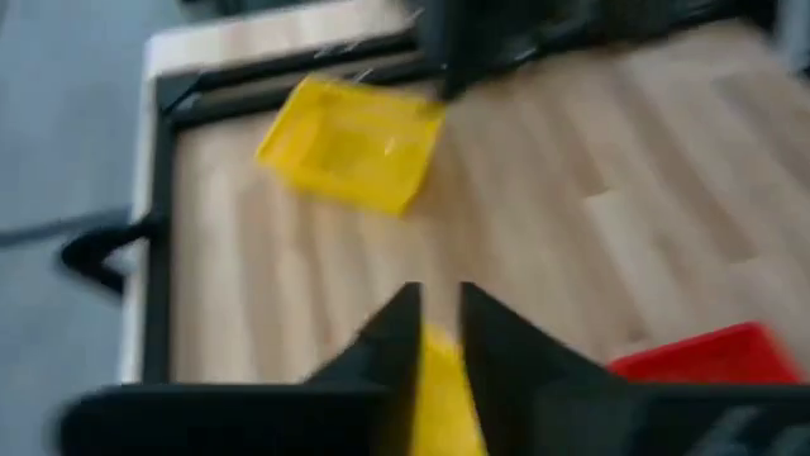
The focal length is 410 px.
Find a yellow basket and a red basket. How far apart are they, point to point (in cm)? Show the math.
Yellow basket: pixel (347, 145), depth ≈ 42.7 cm
Red basket: pixel (735, 355), depth ≈ 33.7 cm
Difference across the image ≈ 38.7 cm
Depth difference = 42.7 − 33.7 = 9.0 cm
Total distance = √(difference across the image² + depth difference²) = √(38.7² + 9.0²) = 39.7 cm
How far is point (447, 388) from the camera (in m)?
0.328
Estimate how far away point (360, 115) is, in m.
0.431
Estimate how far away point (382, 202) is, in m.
0.389
